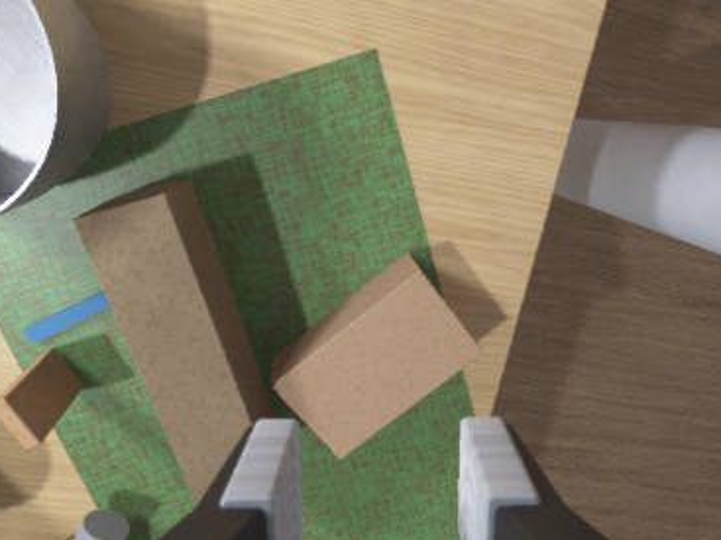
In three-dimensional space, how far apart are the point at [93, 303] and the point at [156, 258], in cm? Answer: 9.9
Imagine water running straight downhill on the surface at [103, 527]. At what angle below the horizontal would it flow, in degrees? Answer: 90
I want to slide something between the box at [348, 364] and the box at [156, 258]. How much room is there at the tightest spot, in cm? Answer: 1.1
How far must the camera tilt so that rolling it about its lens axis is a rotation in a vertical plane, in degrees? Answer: 74
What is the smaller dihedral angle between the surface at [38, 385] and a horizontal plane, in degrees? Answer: 90
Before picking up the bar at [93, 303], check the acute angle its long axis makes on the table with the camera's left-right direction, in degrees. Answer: 25
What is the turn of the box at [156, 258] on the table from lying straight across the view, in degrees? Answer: 75
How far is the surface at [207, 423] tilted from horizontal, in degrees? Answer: 0
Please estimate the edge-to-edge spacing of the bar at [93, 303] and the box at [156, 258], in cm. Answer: 0.9
